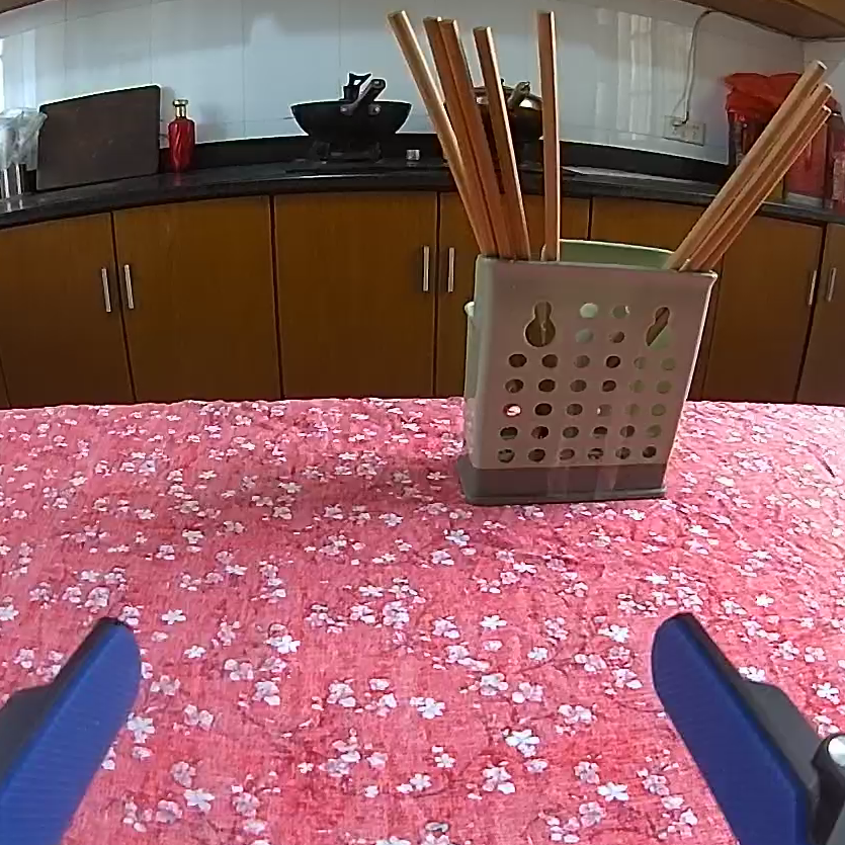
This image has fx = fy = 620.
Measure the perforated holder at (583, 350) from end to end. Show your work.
Physical span ≈ 15.2 cm
Endpoints: (578, 500), (595, 242)
Apparent span = sqrt((595 - 578)^2 + (500 - 242)^2) = 259 px
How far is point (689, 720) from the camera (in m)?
0.094
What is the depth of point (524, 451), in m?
0.345
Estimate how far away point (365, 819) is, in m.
0.182
